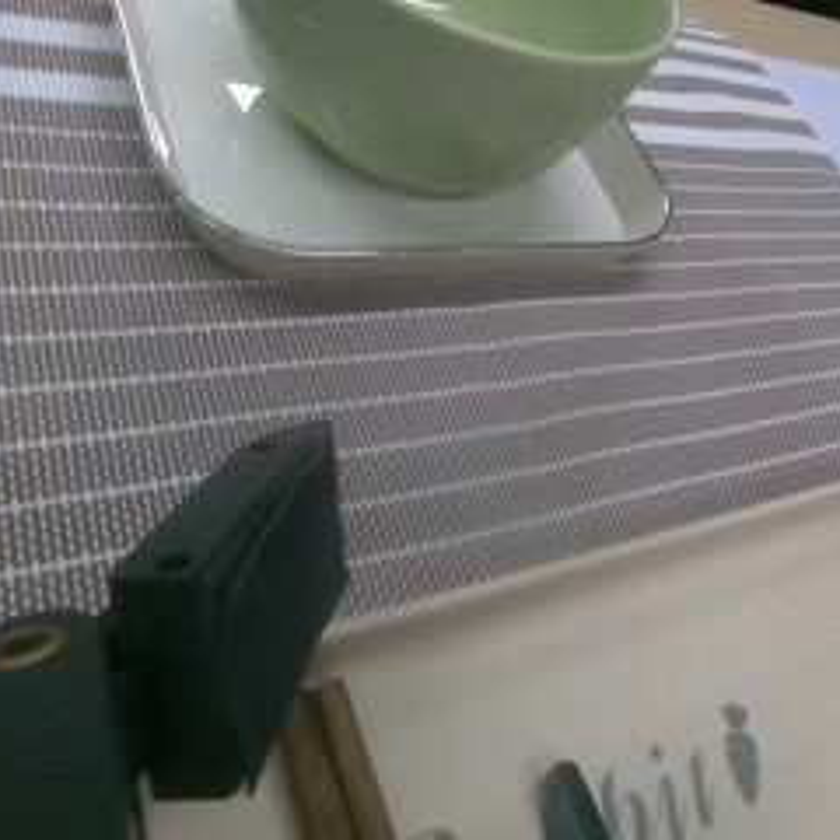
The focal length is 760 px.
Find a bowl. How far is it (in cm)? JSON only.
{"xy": [446, 92], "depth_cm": 16.9}
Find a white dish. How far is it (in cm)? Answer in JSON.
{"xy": [292, 218], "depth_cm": 20.0}
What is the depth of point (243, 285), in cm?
18.3
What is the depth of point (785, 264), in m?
0.288
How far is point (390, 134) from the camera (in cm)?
18.6
